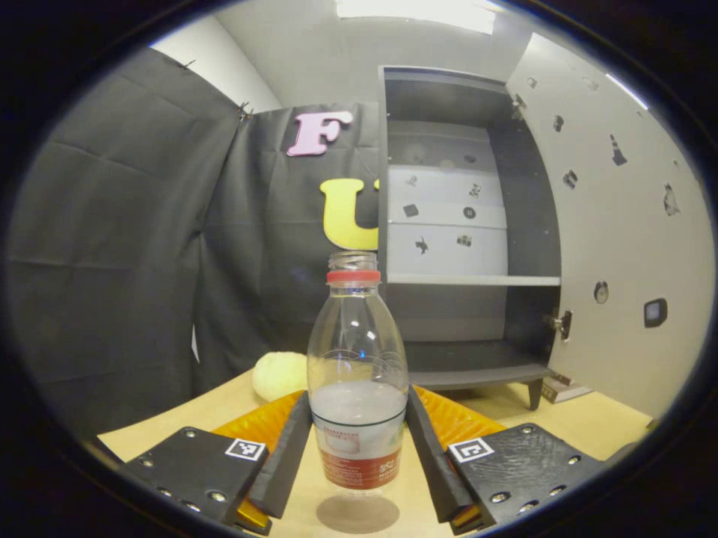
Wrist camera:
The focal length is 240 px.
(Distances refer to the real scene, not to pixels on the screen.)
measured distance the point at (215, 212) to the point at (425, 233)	89.9 centimetres
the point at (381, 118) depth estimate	41.5 centimetres
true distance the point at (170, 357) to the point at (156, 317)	18.9 centimetres
